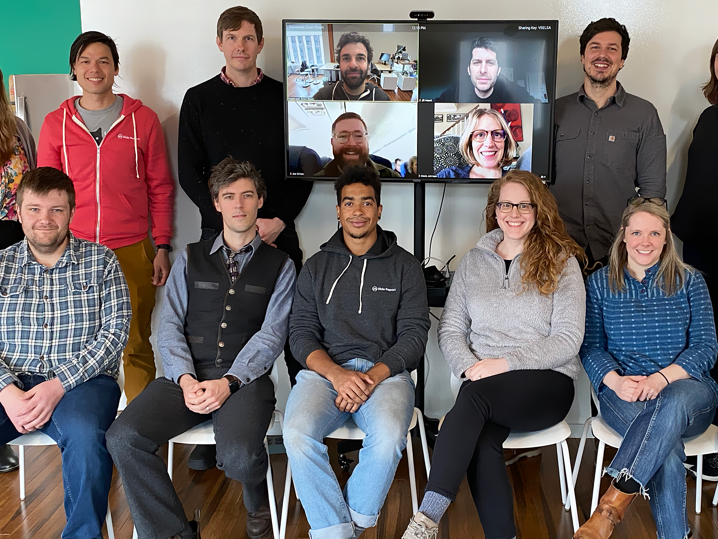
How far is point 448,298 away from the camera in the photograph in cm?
282

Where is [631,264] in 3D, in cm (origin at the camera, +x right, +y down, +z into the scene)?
(95, -2, 263)

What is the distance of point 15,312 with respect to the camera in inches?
105

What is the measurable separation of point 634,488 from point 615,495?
3.0 inches

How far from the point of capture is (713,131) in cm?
313

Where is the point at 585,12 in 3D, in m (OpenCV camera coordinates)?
(1.03, -1.17, 3.51)

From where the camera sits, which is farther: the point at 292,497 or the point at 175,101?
the point at 175,101

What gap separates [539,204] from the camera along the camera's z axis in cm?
274

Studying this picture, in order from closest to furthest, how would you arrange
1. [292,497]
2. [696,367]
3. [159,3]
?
1. [696,367]
2. [292,497]
3. [159,3]

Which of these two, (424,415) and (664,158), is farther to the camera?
(424,415)

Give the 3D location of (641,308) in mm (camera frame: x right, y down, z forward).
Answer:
(967, 132, 2587)

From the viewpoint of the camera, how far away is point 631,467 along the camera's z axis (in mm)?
2323

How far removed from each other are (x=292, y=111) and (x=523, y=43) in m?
1.01

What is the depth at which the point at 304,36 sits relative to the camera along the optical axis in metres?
3.31

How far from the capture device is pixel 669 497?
2304 millimetres

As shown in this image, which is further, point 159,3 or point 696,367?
point 159,3

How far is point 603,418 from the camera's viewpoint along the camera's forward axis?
2.62 metres

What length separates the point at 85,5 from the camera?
151 inches

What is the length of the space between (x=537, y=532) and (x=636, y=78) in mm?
2094

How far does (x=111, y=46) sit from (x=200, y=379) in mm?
1586

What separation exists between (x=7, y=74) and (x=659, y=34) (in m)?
4.27

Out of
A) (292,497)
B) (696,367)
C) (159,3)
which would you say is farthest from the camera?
(159,3)

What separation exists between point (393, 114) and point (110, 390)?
1565 mm
